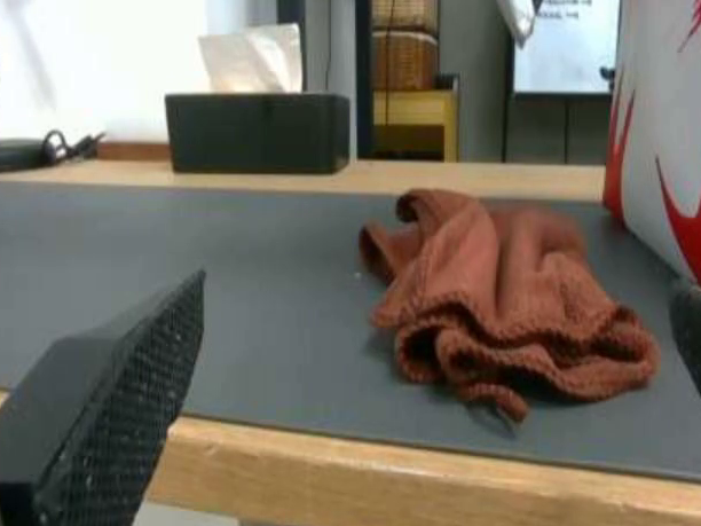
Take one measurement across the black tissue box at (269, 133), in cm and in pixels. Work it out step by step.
Actual size ≈ 23.9 cm
Endpoints: (168, 133), (348, 133)
Size in pixels = 348 - 168 = 180 px
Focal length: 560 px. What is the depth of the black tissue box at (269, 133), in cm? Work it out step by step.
Distance from the camera = focal length · actual size / size in pixels = 560 · 23.9 / 180 = 74.4 cm
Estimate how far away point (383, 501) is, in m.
0.183
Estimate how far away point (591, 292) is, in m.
0.237
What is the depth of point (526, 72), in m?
2.206
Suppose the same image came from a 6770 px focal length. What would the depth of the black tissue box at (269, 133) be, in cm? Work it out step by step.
Distance from the camera = focal length · actual size / size in pixels = 6770 · 23.9 / 180 = 898.9 cm
